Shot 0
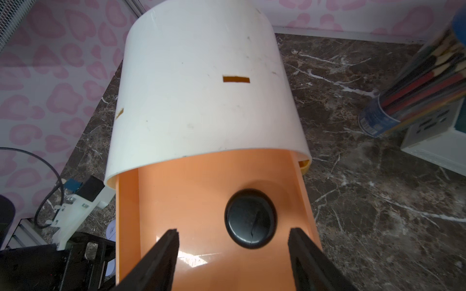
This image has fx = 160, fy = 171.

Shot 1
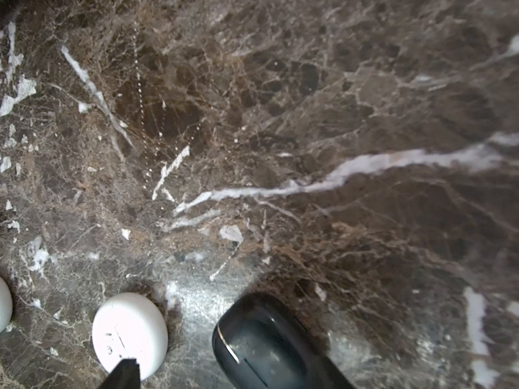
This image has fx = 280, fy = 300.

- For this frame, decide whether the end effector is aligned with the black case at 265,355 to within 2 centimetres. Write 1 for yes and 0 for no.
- 0
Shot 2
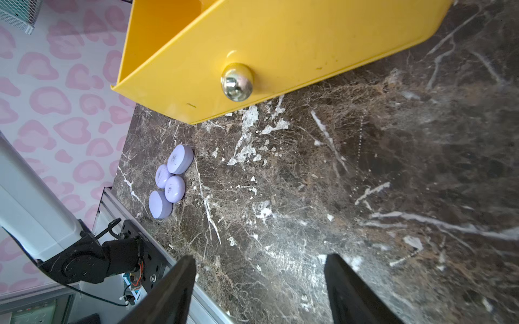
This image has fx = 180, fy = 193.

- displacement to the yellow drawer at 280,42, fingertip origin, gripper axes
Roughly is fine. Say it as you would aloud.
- Right one centimetre, up ten centimetres and forward six centimetres
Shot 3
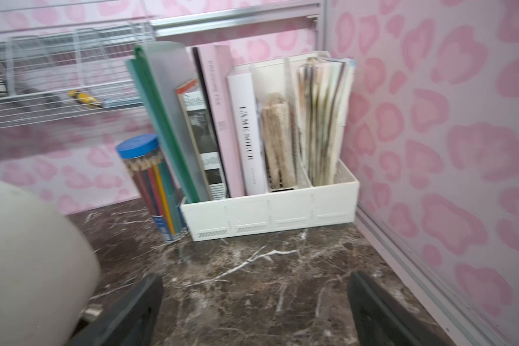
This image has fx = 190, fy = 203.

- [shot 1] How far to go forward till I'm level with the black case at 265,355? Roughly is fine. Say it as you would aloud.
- Three centimetres
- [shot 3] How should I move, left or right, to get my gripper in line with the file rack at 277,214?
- Right
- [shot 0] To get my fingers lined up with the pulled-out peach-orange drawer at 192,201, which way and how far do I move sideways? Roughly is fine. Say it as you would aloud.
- Left four centimetres
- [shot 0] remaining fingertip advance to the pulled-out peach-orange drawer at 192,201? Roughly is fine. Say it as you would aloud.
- Seven centimetres
